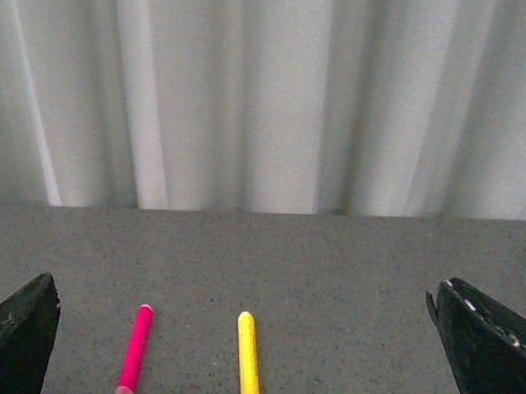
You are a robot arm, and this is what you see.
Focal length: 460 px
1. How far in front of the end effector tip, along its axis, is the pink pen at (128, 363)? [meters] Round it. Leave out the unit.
0.20
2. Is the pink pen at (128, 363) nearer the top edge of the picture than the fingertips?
no
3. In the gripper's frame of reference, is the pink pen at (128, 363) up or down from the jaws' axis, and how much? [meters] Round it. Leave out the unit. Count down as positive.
0.27
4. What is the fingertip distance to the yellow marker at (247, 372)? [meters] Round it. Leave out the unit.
0.33
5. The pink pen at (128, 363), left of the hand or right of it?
left
